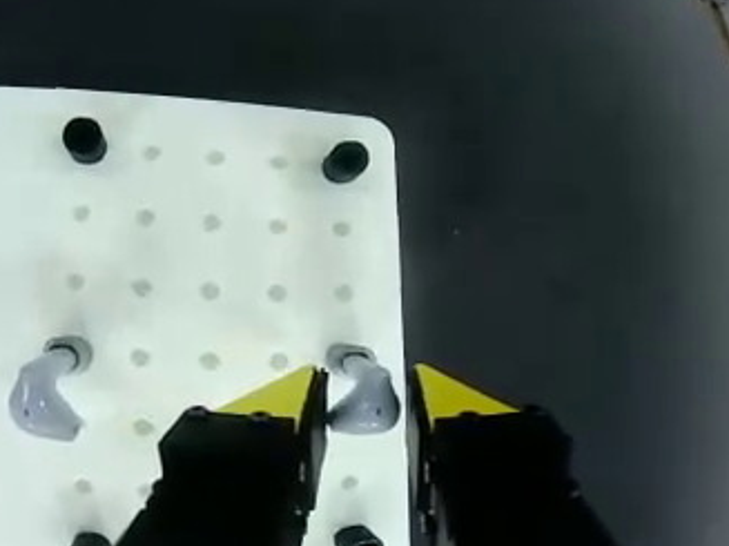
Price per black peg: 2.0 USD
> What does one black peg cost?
2.0 USD
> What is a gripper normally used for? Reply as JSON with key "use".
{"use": "grasping and moving objects"}
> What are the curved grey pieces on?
The curved grey pieces are on the white board with rows of dots.
> depth check: point (253, 257) vs the spot at pixel (362, 393), which is farther
Point (253, 257).
> distance camera point (101, 195)
12.1cm.
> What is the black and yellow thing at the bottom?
A two-fingered gripper
